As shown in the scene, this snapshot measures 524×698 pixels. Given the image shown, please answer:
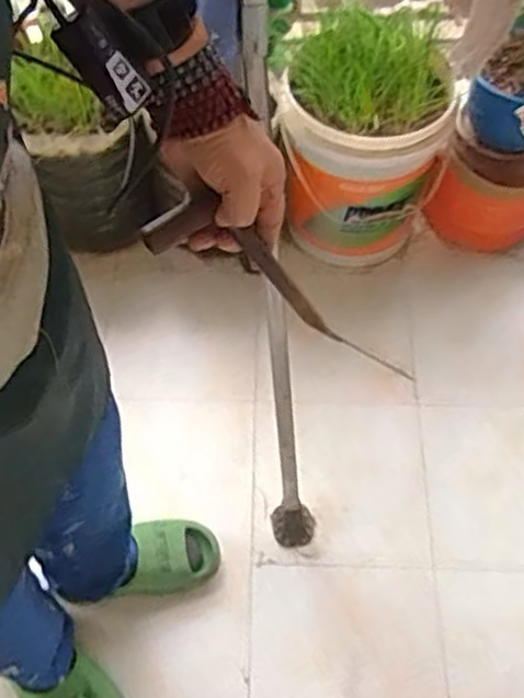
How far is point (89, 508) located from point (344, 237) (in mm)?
831

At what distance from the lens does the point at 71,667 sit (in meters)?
1.14

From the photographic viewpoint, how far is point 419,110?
139.1 cm

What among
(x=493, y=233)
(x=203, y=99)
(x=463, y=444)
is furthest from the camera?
(x=493, y=233)

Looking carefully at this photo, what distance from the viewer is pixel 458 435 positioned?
145.2 centimetres

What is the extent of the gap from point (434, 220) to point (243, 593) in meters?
0.93

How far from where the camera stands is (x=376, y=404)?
146.2cm

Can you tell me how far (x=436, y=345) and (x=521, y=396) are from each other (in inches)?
7.44

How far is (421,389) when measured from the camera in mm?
1484

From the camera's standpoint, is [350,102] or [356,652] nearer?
[356,652]

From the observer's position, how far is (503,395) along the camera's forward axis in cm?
150.7

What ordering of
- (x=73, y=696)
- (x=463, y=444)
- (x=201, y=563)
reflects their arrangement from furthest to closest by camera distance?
(x=463, y=444) → (x=201, y=563) → (x=73, y=696)

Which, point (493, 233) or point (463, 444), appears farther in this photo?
point (493, 233)

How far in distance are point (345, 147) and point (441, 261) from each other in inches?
17.40

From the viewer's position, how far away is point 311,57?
4.586 feet

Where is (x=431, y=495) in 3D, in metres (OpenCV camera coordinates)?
(0.308, 0.267, 1.390)

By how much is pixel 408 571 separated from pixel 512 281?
71.0 cm

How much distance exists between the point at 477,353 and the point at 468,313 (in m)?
0.10

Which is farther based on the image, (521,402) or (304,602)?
(521,402)

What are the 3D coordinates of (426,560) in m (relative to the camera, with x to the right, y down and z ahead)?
(0.284, 0.365, 1.318)

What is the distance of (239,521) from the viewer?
1.35 m

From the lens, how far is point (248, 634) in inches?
49.23

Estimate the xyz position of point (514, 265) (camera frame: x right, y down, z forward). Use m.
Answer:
(0.561, -0.186, 1.693)
